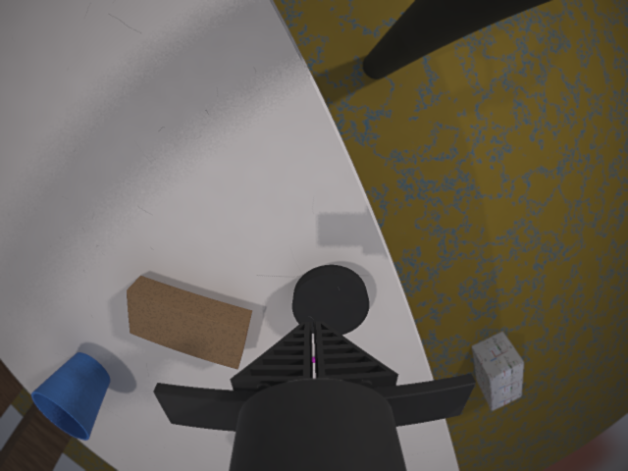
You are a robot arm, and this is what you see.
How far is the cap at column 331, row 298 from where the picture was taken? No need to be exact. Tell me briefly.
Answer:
The cap at column 331, row 298 has a depth from the camera of 22 centimetres.
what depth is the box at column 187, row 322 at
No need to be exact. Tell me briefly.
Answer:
The box at column 187, row 322 appears at a camera distance of 21 centimetres.
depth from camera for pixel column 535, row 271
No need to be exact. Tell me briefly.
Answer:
Relative to the camera, pixel column 535, row 271 sits at a depth of 113 centimetres.
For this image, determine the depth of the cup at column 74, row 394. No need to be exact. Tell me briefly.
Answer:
From the viewpoint of this photo, the cup at column 74, row 394 is 22 centimetres away.
